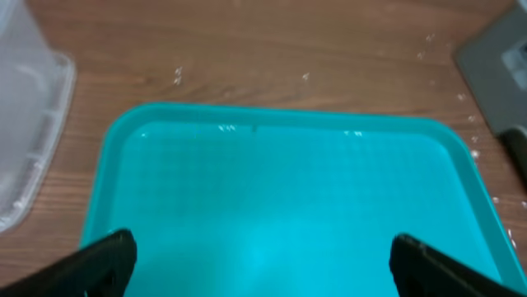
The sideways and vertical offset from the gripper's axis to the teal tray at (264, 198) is 0.1 centimetres to the right and 8.9 centimetres down.
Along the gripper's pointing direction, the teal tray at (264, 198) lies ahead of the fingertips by 14.7 centimetres.
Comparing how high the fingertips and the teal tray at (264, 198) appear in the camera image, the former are lower.
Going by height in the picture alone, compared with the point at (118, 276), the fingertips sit higher.
